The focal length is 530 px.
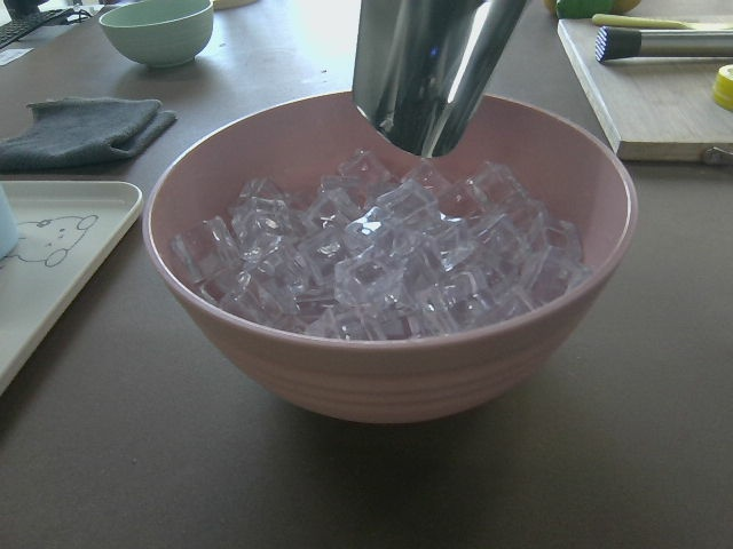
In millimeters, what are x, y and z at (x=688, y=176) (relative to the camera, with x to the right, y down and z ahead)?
(237, -74, 391)

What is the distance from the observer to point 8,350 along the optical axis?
29.4 cm

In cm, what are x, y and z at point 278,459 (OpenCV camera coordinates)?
(-3.9, 8.0, 23.5)

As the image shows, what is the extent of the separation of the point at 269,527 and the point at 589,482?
0.131 metres

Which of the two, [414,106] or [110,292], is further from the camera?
[110,292]

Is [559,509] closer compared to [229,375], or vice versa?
[559,509]

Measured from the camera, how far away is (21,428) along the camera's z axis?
0.256 m

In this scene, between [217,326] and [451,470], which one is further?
[451,470]

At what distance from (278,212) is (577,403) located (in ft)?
0.548

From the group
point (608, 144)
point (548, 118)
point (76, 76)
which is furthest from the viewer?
point (76, 76)

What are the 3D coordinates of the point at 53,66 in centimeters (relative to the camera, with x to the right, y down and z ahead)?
(-40.4, -27.2, 68.3)

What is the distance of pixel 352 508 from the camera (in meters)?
0.216

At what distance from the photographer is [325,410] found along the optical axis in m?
0.194

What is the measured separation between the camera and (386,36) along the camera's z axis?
0.219 m

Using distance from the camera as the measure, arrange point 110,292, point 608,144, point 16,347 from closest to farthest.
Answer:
point 16,347 < point 110,292 < point 608,144

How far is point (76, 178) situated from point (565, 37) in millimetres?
534

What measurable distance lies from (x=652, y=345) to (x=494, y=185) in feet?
0.377

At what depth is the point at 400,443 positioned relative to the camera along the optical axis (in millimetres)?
237

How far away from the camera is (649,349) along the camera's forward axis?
0.885 ft

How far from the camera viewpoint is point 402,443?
23.7 centimetres

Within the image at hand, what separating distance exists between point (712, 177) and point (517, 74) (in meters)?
0.243

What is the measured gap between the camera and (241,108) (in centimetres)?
54.1

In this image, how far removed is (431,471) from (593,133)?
346mm
